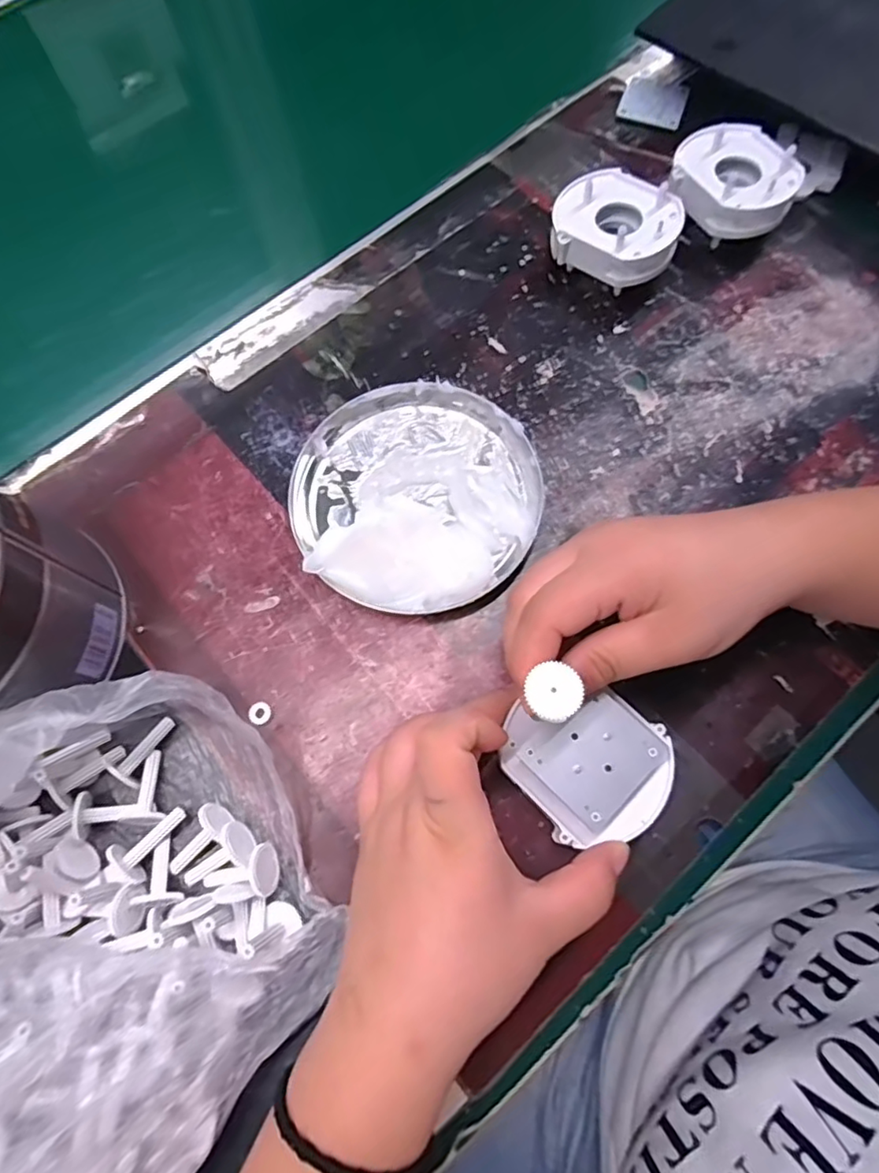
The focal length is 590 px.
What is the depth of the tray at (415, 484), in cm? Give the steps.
Endpoints: (287, 498), (545, 498)
True span ~ 13.3 cm
Span in the image = 545 - 287 = 258 px
Depth = focal length * true span / span in the image = 590 * 13.3 / 258 = 30.4 cm
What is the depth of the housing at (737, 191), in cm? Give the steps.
Endpoints: (668, 182), (804, 182)
True span ~ 8.2 cm
Span in the image = 804 - 668 = 136 px
Depth = focal length * true span / span in the image = 590 * 8.2 / 136 = 35.6 cm
